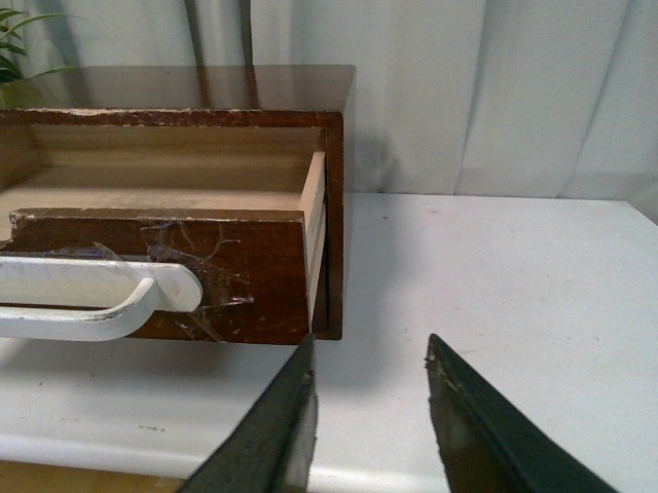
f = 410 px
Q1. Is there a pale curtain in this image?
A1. yes

